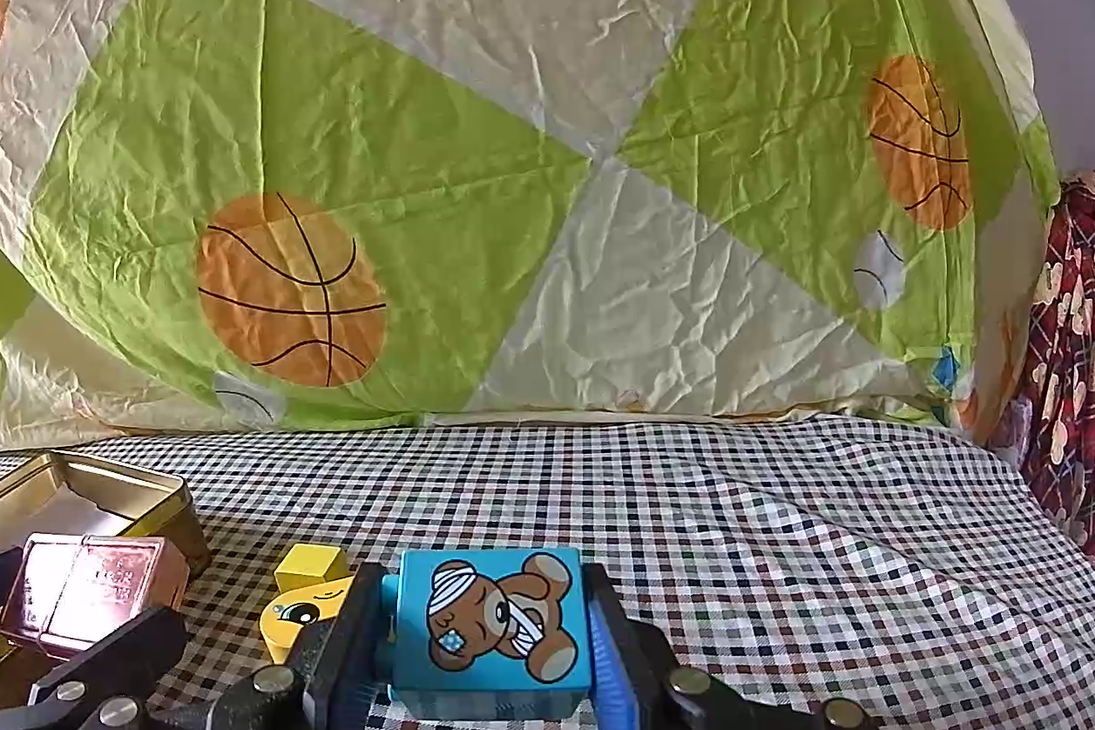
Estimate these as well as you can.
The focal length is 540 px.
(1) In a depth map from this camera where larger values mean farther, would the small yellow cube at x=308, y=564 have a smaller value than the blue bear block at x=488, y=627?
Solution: no
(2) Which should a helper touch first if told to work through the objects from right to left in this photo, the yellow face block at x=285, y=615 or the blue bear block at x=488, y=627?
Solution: the blue bear block
